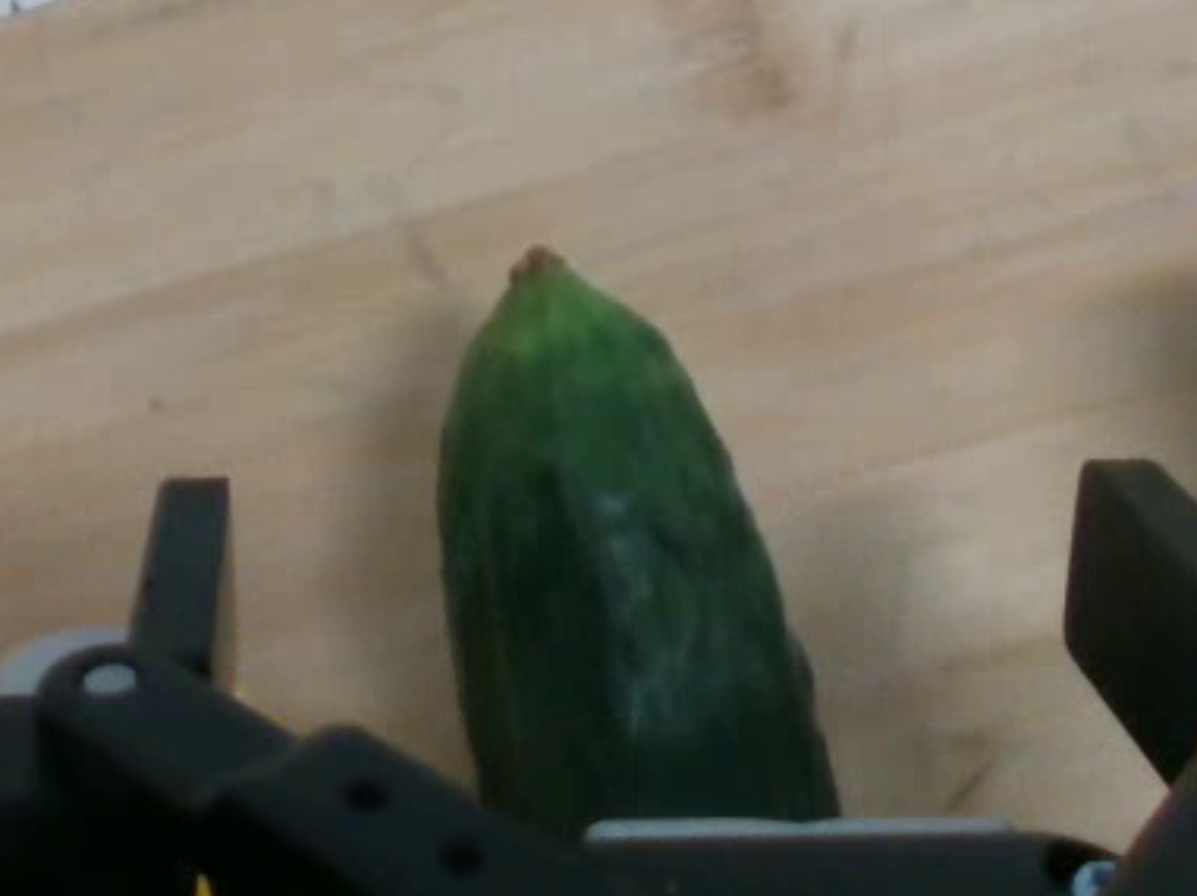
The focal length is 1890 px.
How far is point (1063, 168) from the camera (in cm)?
24.4
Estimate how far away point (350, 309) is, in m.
0.25
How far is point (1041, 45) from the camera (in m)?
0.25
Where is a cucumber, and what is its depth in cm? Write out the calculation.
Position in the image: (620, 567)
Edge pixels: (443, 586), (752, 517)
Size in pixels = sqrt((752 - 443)^2 + (586 - 517)^2) = 317 px
Real size: about 3.5 cm
Depth = focal length * real size / size in pixels = 1890 * 3.5 / 317 = 20.9 cm
